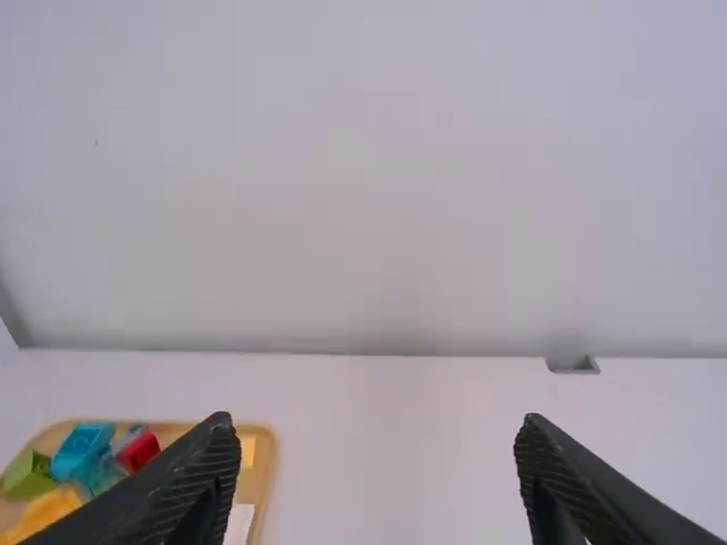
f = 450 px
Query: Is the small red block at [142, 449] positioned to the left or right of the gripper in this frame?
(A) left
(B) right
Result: A
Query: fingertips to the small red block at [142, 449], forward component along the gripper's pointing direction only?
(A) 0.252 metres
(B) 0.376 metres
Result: A
